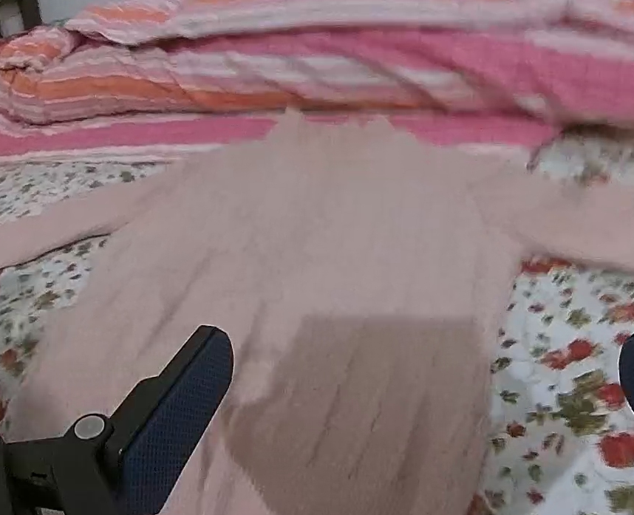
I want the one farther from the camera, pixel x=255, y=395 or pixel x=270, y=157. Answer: pixel x=270, y=157
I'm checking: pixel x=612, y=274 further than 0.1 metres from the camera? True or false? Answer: true
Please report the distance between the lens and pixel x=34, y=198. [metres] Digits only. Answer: 0.550
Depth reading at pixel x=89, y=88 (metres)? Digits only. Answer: 0.660
